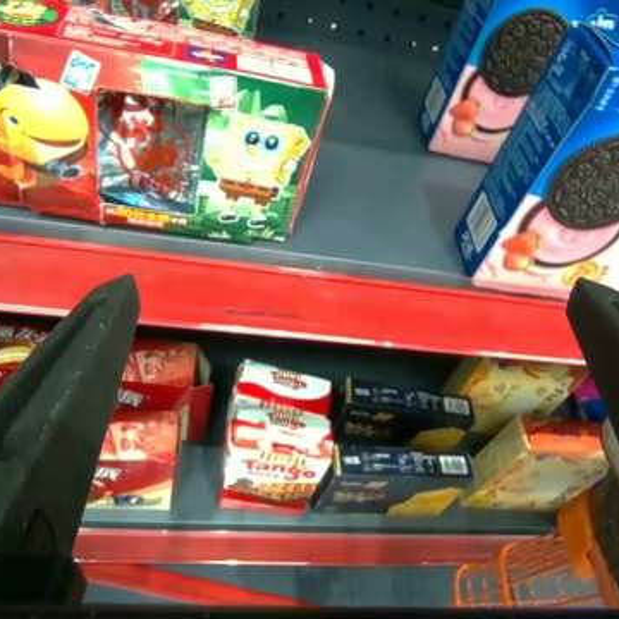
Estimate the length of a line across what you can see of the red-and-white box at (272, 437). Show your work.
Actual span ≈ 10.4 cm
Edge pixels: (228, 433), (332, 443)
Apparent span = √((332 − 228)² + (443 − 433)²) = 104 px
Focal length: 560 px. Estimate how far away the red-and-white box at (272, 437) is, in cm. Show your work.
Distance = focal length × actual span ÷ apparent span = 560 × 10.4 ÷ 104 = 56.0 cm
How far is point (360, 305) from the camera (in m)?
0.339
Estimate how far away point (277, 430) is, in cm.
55.5
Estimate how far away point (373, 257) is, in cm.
33.9
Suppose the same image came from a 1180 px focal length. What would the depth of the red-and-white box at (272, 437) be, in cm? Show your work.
Distance = focal length × actual span ÷ apparent span = 1180 × 10.4 ÷ 104 = 118.0 cm
